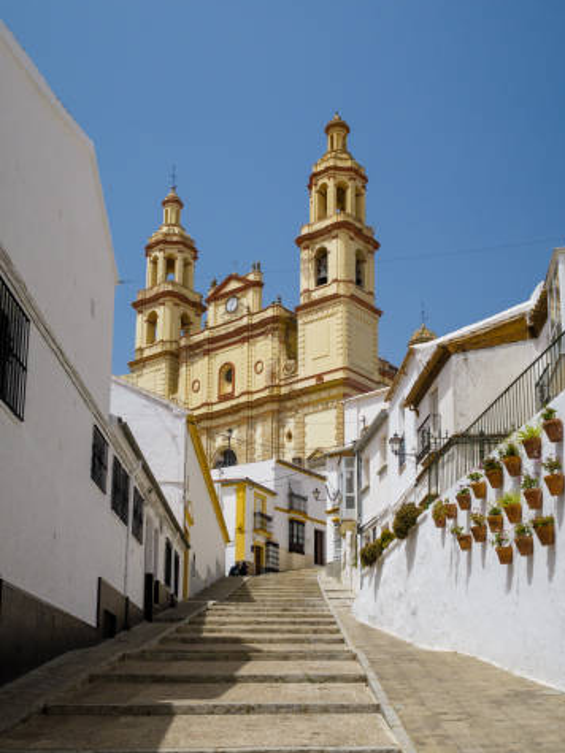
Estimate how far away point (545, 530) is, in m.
10.90
